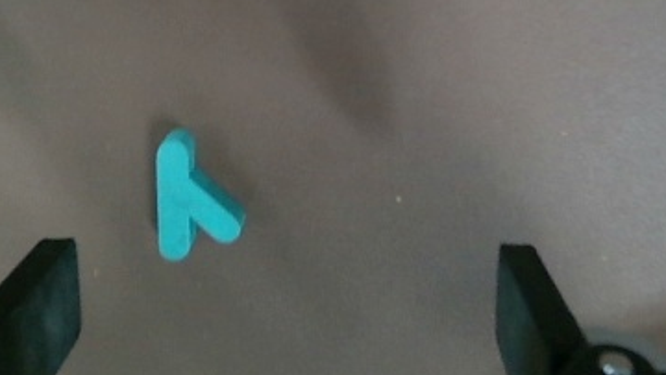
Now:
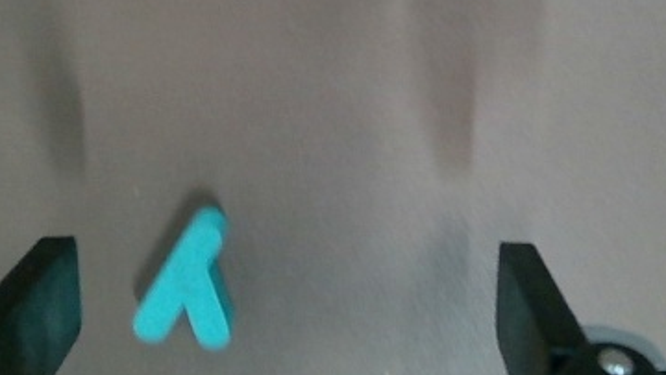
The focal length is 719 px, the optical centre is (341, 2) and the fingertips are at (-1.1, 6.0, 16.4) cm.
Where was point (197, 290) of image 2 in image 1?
[193, 201]
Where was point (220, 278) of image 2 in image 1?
[210, 181]
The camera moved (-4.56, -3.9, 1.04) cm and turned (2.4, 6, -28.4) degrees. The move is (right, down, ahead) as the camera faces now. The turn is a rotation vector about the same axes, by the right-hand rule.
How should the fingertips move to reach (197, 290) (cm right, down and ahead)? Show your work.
Same point in image 1: (193, 201)
Lens distortion: small
With the camera's turn undone = (193, 201) rotated by (-2.4, -6, 28.4) degrees = (25, 122)
Parallax in x = 25 − 197 = -172 px
Pixels from centre = 25 − 341 = -316 px
Depth = (focal length × move right − pixels from centre × move ahead) ÷ parallax = (719 × (-4.56) − (-316) × 1.04) ÷ (-172) = (-3278.64 − (-328.64)) ÷ (-172) = -2950 ÷ (-172) = 17.2 cm
Right of the camera = (x − centre x) × depth ÷ focal length = (197 − 341) × 17.2 ÷ 719 = -3.4 cm
Down from the camera = (y − centre y) × depth ÷ focal length = (290 − 2) × 17.2 ÷ 719 = 6.9 cm
Offset = (right, down, depth) − fingertips = (-3.4, 6.9, 17.2) − (-1.1, 6.0, 16.4) = (-2.3, 0.9, 0.8) cm
Between the fingers? maybe
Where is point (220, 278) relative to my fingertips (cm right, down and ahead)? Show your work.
Same point in image 1: (210, 181)
Lens distortion: small
With the camera's turn undone = (210, 181) rotated by (-2.4, -6, 28.4) degrees = (51, 112)
Parallax in x = 51 − 220 = -169 px
Pixels from centre = 51 − 341 = -290 px
Depth = (focal length × move right − pixels from centre × move ahead) ÷ parallax = (719 × (-4.56) − (-290) × 1.04) ÷ (-169) = (-3278.64 − (-301.6)) ÷ (-169) = -2977.04 ÷ (-169) = 17.6 cm
Right of the camera = (x − centre x) × depth ÷ focal length = (220 − 341) × 17.6 ÷ 719 = -3.0 cm
Down from the camera = (y − centre y) × depth ÷ focal length = (278 − 2) × 17.6 ÷ 719 = 6.8 cm
Offset = (right, down, depth) − fingertips = (-3.0, 6.8, 17.6) − (-1.1, 6.0, 16.4) = (-1.9, 0.8, 1.2) cm
Between the fingers? maybe
